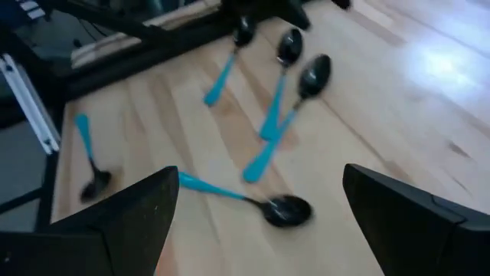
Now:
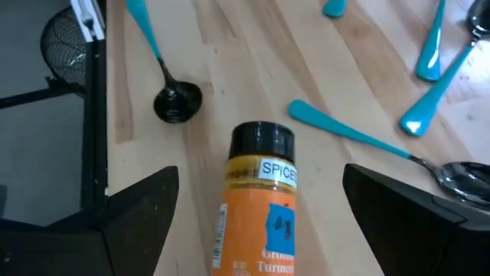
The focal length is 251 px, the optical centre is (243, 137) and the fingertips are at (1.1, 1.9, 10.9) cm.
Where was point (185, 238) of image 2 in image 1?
out of view
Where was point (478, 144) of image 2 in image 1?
[294, 179]
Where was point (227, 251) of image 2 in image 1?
out of view
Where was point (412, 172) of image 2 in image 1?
[248, 209]
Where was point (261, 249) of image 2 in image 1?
out of view
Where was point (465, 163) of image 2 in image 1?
[285, 196]
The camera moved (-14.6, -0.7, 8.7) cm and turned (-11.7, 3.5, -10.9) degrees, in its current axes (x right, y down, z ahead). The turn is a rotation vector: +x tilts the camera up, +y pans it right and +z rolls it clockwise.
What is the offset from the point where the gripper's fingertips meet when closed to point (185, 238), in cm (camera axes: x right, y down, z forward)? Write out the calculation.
Match in image 1: out of view, so can't triangulate
Depth ≈ 17.2 cm
Right of the camera = (x - centre x) × depth / focal length = (185 - 243) × 17.2 / 251 = -4.0 cm
Down from the camera = (y - centre y) × depth / focal length = (238 - 137) × 17.2 / 251 = 6.9 cm
Offset = (right, down, depth) - fingertips = (-4.0, 6.9, 17.2) - (1.1, 1.9, 10.9) = (-5.1, 5.0, 6.3) cm
If I closed now, would that point be between the fingertips? no
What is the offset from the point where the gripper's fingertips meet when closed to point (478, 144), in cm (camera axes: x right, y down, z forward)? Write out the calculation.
Match in image 1: (294, 179)
Lens distortion: small
With the camera's turn undone = (294, 179) rotated by (11.7, -3.5, 10.9) degrees = (274, 135)
Disparity in x = 274 - 478 = -204 px
Pixels from centre = 274 - 243 = 31 px
Depth = (focal length × move right - pixels from centre × move ahead) / disparity = (251 × (-14.6) - 31 × 8.7) / (-204) = (-3664.6 - 269.7) / (-204) = -3934.3 / (-204) = 19.3 cm
Right of the camera ≈ 18.3 cm
Down from the camera ≈ 0.6 cm
Offset = (right, down, depth) - fingertips = (18.3, 0.6, 19.3) - (1.1, 1.9, 10.9) = (17.2, -1.3, 8.4) cm
If I closed now, would that point be between the fingertips? no
